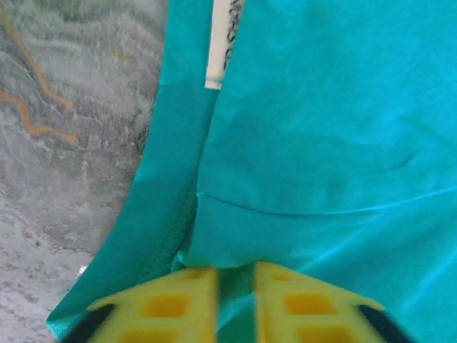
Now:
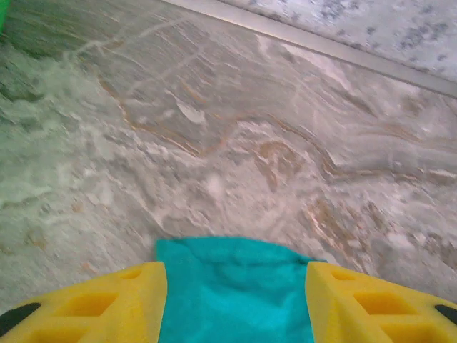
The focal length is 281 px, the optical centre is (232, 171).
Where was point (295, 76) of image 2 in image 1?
out of view
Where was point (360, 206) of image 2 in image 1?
out of view
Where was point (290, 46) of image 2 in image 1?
out of view
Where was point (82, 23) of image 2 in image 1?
out of view
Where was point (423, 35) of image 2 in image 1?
out of view
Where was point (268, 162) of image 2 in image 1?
out of view
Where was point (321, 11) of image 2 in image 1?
out of view
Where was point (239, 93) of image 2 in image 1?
out of view
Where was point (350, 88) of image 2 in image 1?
out of view
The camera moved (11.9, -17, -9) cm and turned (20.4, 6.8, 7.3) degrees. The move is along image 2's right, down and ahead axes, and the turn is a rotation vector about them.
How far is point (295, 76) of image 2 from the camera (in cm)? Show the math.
In image 1: out of view, so can't triangulate
Depth by eye ≈ 29.9 cm
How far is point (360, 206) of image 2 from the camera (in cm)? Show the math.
In image 1: out of view, so can't triangulate
Depth by eye ≈ 29.7 cm
